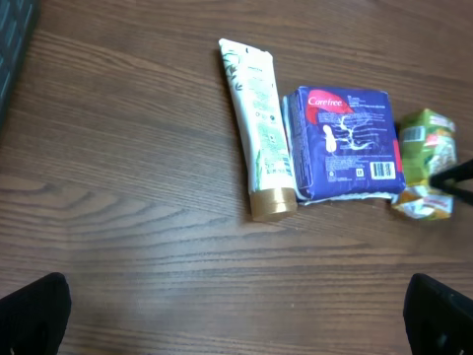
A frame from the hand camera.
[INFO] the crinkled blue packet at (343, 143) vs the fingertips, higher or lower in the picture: higher
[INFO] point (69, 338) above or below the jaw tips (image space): below
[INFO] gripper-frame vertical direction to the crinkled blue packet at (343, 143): down
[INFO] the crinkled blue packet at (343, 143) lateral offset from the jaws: 11.9 centimetres to the right
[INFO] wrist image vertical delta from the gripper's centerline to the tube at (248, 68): 2.4 centimetres up
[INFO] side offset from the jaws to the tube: 1.9 centimetres to the right
